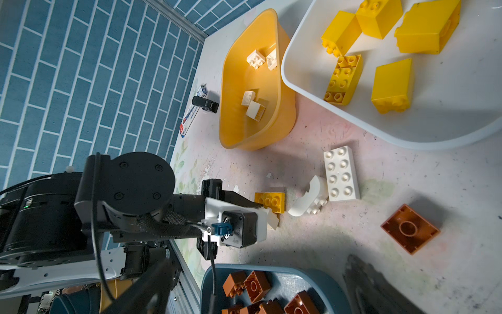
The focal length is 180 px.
A hand reaching in from which edge of the photo is more likely to knock the small white brick at pixel (338, 159), left or right? right
Gust hitting the white tub at pixel (454, 115) on its outward-facing side: would it move right or left in the photo? left
